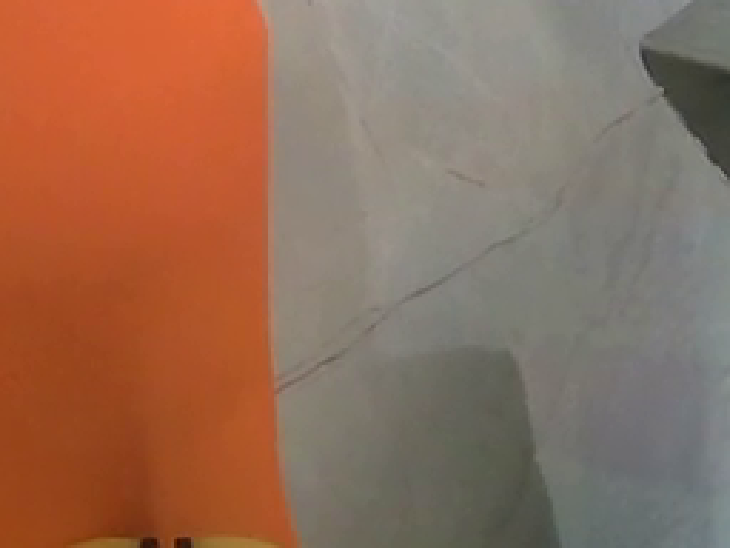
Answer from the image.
- How much further from the camera does the surface at column 628, row 164 appear to be than the surface at column 49, row 303?
1) 6.9 centimeters
2) 1.2 centimeters
3) 3.8 centimeters
4) 2.1 centimeters
- 1)
- Under 4 centimeters from the camera, the surface at column 109, row 158?
1) No
2) Yes
- 1)
- Depth of the surface at column 343, row 124 from the viewer?
1) 52.8 centimeters
2) 19.0 centimeters
3) 11.4 centimeters
4) 31.7 centimeters
- 3)
- Give me the direct distance from the surface at column 141, row 529 to the surface at column 343, row 124.
1) 4.4 centimeters
2) 7.2 centimeters
3) 2.7 centimeters
4) 11.7 centimeters
- 1)
- distance camera the surface at column 141, row 529
1) 1.7 centimeters
2) 5.4 centimeters
3) 3.0 centimeters
4) 9.8 centimeters
- 4)
- What is the distance between the surface at column 374, row 218 and the surface at column 109, row 158, measured point to point?
1) 6.0 centimeters
2) 3.5 centimeters
3) 1.3 centimeters
4) 2.1 centimeters
- 2)
